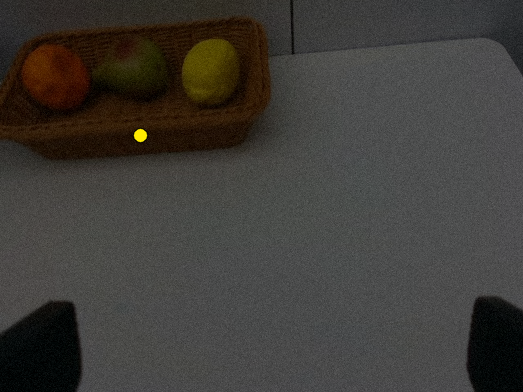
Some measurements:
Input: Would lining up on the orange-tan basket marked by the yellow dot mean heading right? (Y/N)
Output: N
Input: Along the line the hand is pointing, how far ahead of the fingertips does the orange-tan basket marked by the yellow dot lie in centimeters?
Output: 40 centimetres
